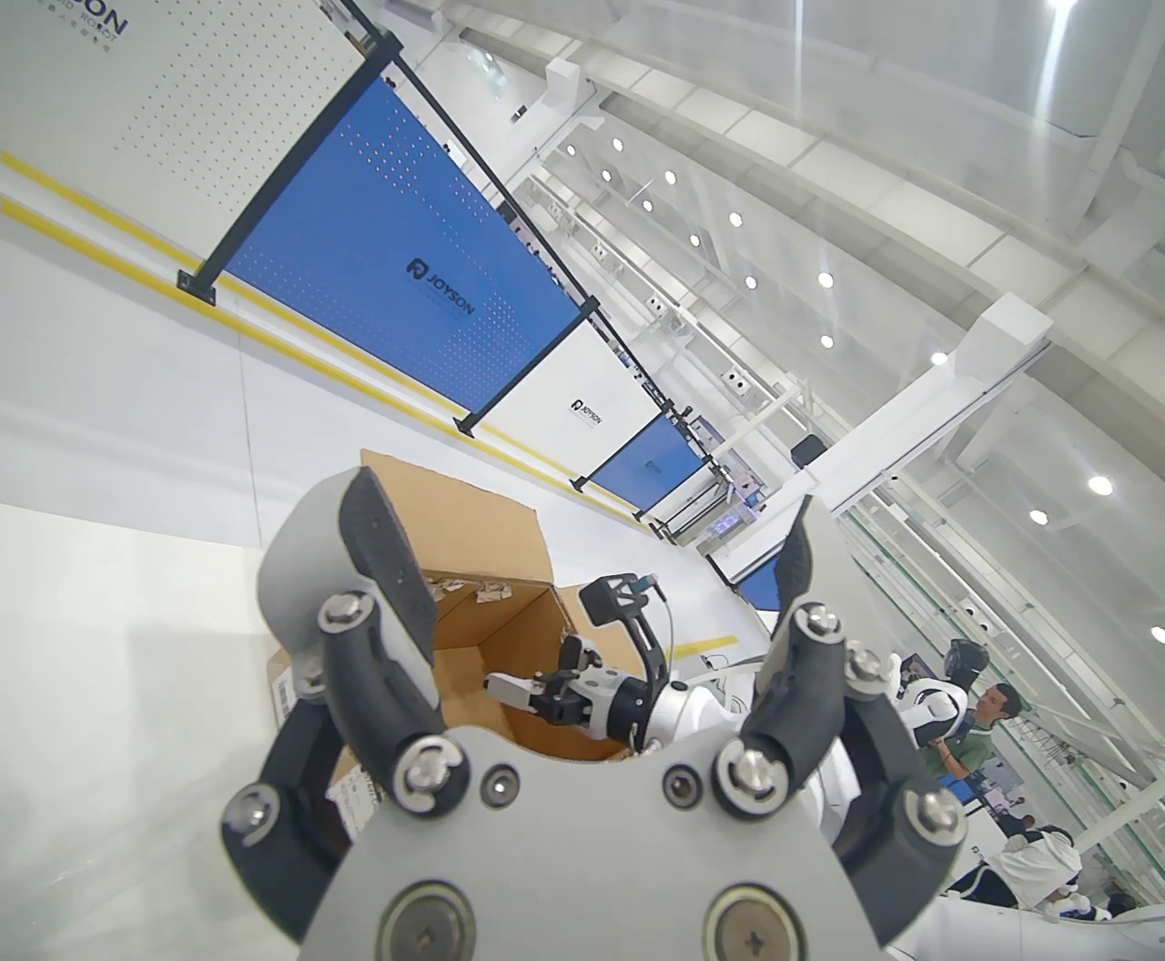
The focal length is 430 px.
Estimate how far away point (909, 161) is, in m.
6.56
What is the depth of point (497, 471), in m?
2.86
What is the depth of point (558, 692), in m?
0.39
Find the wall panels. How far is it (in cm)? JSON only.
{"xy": [401, 264], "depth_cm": 193.0}
